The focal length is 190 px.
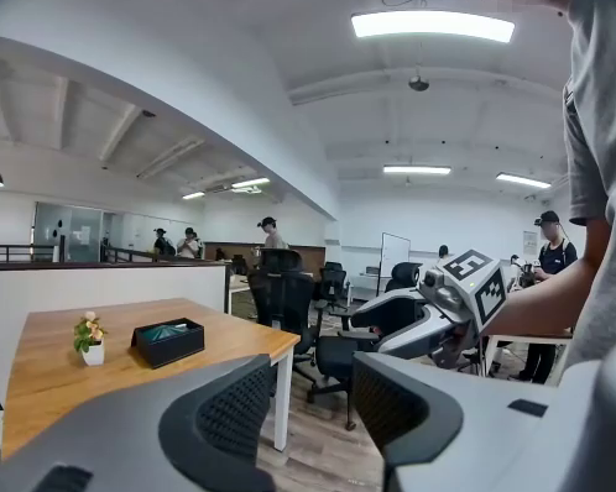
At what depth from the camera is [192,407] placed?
0.046 m

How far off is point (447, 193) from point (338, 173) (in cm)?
281.0

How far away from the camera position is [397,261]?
3.758m

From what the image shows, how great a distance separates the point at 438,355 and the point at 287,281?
3.554 feet

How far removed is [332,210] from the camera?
430.8cm

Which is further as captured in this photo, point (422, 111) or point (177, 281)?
point (422, 111)

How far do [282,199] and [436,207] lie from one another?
4173 mm

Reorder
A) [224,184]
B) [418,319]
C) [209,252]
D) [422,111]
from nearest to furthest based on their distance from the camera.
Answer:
[418,319] < [422,111] < [224,184] < [209,252]

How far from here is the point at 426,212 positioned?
4123 mm

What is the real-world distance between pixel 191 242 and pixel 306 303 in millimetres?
3342

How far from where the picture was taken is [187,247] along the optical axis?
3.431 m

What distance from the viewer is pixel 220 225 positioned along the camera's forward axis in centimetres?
583.6

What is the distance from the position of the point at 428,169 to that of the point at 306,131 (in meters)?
2.259

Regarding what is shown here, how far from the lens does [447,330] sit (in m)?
0.167

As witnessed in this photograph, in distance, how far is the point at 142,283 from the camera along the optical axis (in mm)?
962

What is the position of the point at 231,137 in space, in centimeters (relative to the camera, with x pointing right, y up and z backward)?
(-73.3, 105.7, -161.9)

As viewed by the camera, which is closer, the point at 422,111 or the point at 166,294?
the point at 166,294

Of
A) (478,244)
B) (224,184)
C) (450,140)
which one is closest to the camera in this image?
(450,140)

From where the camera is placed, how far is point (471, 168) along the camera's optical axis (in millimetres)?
3308

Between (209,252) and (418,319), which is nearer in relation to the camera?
(418,319)

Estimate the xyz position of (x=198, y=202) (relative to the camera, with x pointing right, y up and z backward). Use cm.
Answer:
(-371.4, 153.3, -580.5)

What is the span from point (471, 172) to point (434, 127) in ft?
6.283

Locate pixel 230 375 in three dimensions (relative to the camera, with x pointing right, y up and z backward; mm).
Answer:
(-35, -58, -70)
